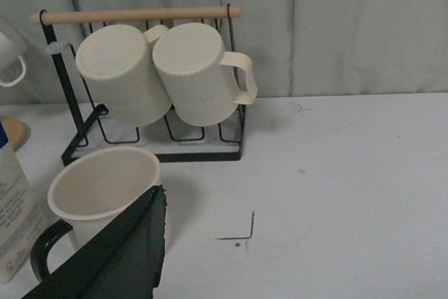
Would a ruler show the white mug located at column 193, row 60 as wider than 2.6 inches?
yes
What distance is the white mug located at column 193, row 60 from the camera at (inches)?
16.5
